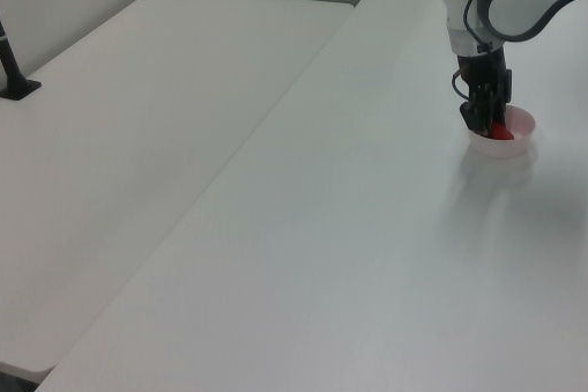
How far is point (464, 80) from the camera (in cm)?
115.5
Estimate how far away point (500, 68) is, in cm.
113.3
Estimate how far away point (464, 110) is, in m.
1.148
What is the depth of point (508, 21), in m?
0.955
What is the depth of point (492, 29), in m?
0.983
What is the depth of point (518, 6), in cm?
94.1
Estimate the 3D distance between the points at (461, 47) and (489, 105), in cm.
11.8
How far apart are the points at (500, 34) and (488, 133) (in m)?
0.256
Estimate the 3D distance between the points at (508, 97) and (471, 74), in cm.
12.5
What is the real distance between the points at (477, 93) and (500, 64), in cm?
5.8
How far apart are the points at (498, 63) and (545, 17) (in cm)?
18.0
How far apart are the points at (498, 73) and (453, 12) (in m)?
0.129
